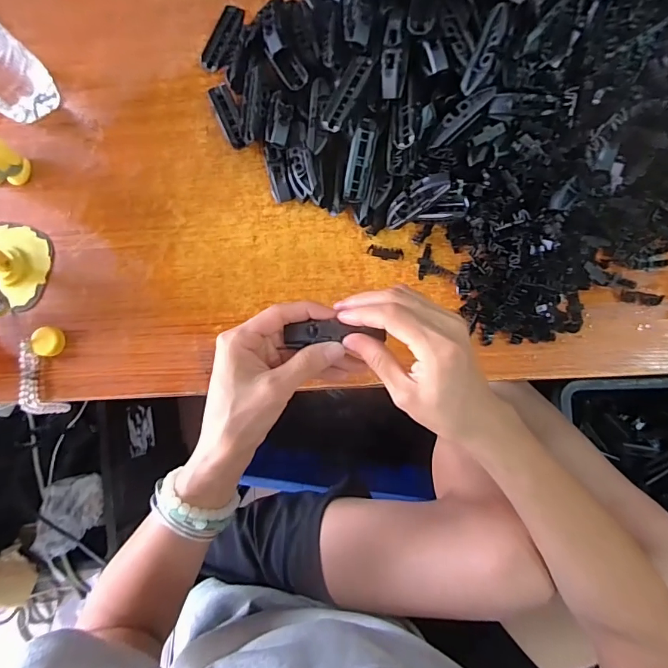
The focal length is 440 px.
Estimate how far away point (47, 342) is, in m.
0.442
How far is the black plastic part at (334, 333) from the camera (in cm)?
29.7
